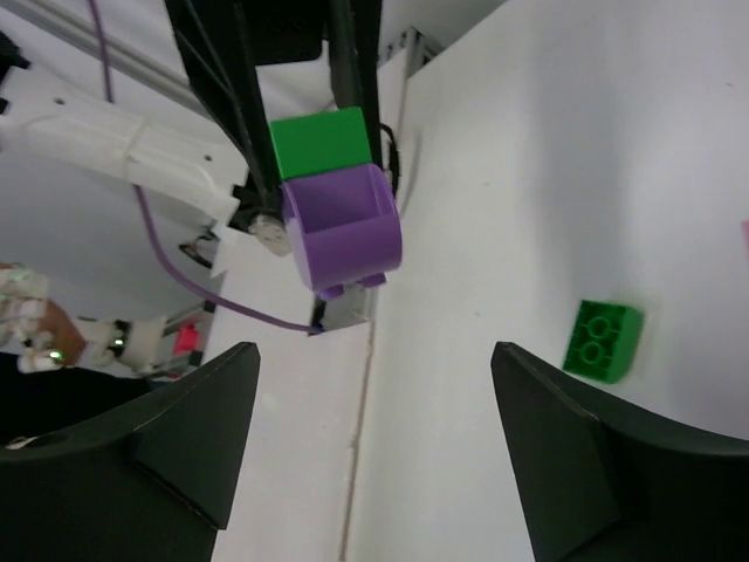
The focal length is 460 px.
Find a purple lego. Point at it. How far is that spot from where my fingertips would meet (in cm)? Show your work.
Where the fingertips would meet: pixel (374, 353), depth ≈ 14.9 cm
Purple lego: pixel (342, 221), depth ≈ 14.8 cm
Ahead = object depth − fingertip depth = 14.8 − 14.9 = -0.1 cm
Right of the fingertips ≈ -1.0 cm
Down from the fingertips ≈ -4.2 cm
Total distance = √(ahead² + right² + down²) = √((-0.1)² + (-1.0)² + (-4.2)²) = 4.3 cm
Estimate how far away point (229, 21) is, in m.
0.147
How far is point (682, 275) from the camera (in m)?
0.269
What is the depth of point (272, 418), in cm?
58.7
